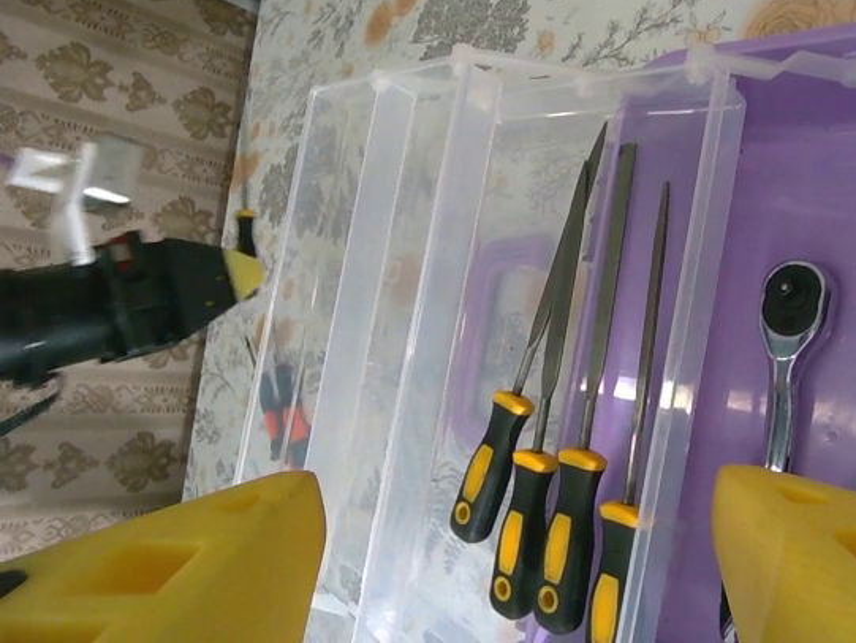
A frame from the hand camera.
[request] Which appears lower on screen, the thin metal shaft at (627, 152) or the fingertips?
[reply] In the camera image, the fingertips appear lower than the thin metal shaft at (627, 152).
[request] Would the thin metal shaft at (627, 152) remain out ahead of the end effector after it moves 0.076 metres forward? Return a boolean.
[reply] True
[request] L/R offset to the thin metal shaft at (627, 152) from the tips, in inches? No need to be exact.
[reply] Roughly 2 inches to the right for the thin metal shaft at (627, 152).
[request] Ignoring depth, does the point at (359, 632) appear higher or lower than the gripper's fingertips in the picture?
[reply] The point at (359, 632) is lower in the picture.
